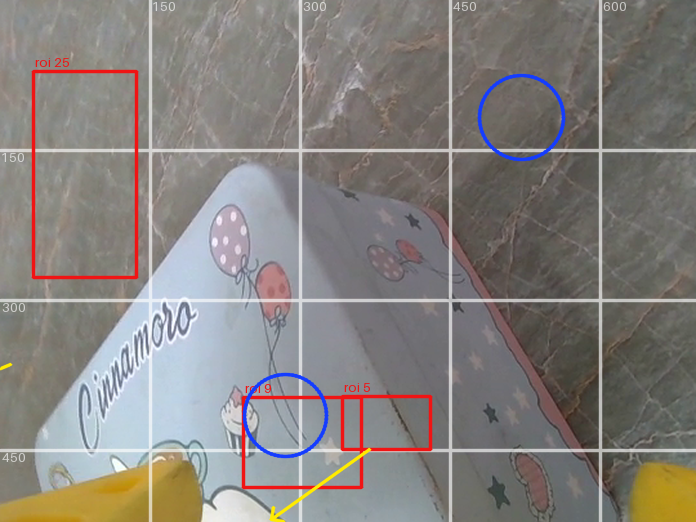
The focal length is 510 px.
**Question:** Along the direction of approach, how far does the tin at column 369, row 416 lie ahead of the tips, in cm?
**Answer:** 1.0 cm from the fingertips.

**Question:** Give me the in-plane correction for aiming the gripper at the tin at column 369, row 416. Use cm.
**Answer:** The offset is 0.9 cm to the left and 0.8 cm up.

